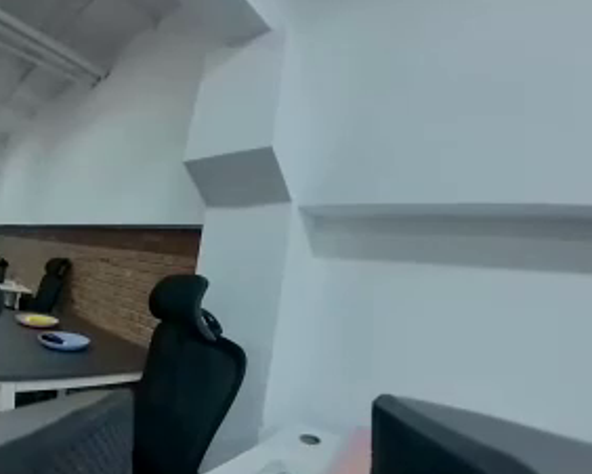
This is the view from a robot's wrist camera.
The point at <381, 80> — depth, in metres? 1.023m
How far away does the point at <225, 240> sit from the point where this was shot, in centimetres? 116.6cm
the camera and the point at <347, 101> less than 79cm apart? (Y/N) N
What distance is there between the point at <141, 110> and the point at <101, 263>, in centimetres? 109.4cm
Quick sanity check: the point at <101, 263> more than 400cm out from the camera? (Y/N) N
